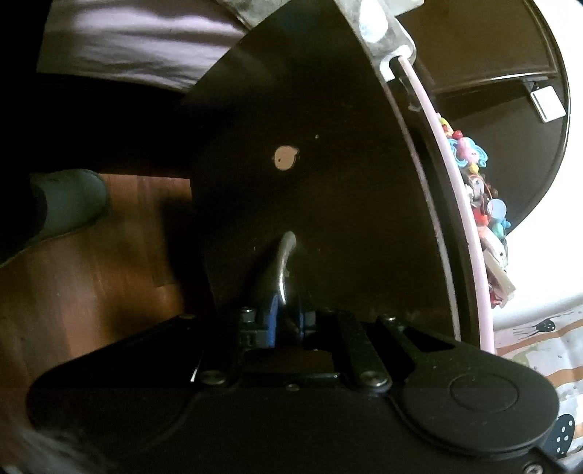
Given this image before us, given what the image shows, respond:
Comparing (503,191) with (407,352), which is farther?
(503,191)

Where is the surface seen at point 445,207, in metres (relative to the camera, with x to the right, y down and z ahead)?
(0.165, -0.033, 0.263)

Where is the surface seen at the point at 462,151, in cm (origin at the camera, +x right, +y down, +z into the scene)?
(26.9, -13.8, 36.0)

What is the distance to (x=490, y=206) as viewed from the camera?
0.334m

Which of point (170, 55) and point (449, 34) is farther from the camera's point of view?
point (449, 34)

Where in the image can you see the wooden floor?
(91, 292)

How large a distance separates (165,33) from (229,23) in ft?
0.222

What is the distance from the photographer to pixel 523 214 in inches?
17.91

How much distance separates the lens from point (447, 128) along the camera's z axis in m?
0.407

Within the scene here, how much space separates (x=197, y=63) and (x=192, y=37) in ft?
0.127

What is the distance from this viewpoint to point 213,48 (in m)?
0.227

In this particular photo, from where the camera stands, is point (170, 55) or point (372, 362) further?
point (170, 55)

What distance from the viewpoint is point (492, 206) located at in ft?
1.089

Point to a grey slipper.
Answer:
[66,204]

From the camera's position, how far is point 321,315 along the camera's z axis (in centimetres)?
10.8

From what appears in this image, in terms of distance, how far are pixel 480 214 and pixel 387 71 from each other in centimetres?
27.6

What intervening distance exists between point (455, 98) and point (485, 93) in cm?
8.4

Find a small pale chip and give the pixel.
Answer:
[286, 158]

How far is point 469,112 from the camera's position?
50.2cm

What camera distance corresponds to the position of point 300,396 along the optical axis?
0.051 meters
